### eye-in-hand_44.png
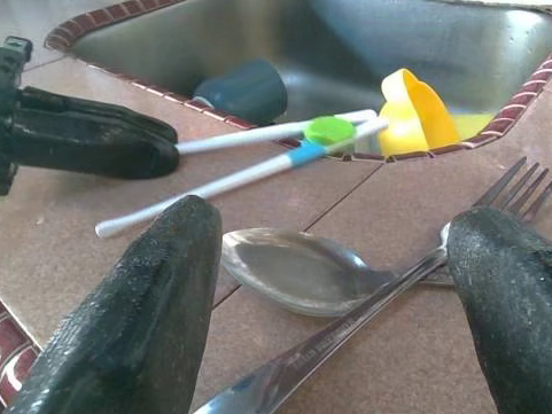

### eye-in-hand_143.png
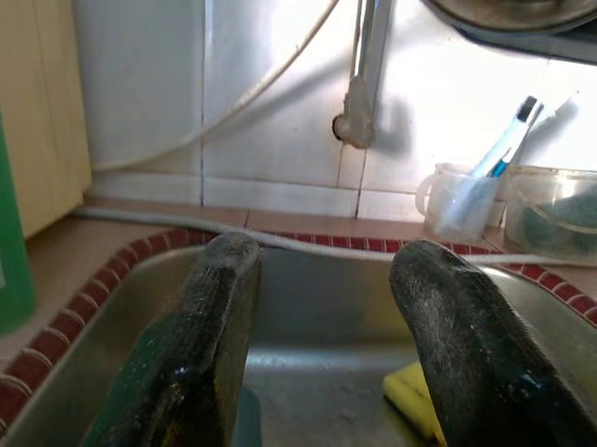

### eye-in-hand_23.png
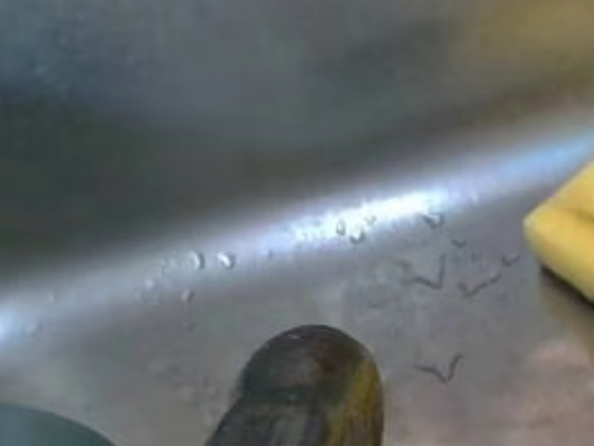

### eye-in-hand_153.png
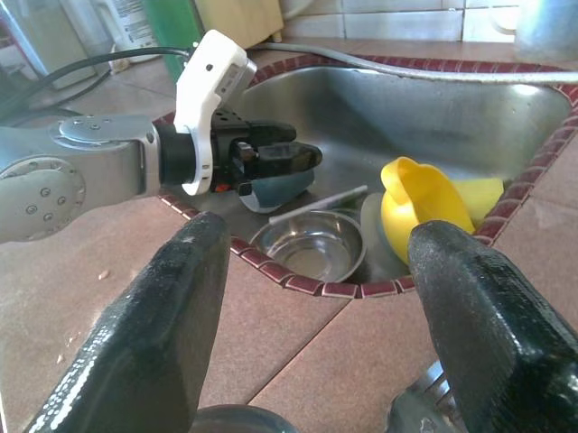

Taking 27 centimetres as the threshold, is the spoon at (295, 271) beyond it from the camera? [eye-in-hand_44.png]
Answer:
no
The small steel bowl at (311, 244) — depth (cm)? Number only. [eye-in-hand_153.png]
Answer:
45.0
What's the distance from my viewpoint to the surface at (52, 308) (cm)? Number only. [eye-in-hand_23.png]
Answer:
32.1
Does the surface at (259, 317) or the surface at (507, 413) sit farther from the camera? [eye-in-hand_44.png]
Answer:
surface at (259, 317)
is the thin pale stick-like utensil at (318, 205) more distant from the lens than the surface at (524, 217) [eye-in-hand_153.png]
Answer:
yes
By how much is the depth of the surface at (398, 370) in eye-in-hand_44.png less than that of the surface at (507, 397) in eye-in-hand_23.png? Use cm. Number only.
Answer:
13.3
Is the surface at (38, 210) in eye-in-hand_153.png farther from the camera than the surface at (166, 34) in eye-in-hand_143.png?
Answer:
no
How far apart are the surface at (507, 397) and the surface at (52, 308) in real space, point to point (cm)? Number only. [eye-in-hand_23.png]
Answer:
15.6
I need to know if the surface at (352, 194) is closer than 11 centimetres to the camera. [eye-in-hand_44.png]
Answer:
no
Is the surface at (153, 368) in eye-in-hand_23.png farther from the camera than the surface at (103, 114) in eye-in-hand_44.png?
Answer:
yes
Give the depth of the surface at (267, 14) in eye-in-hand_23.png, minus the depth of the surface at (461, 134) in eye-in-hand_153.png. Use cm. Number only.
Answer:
-15.2
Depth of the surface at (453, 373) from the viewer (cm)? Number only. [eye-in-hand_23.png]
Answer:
28.5
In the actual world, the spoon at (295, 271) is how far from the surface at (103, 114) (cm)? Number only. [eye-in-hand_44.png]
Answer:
12.5
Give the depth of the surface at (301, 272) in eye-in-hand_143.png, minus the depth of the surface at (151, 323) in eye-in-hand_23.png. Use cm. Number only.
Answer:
6.9
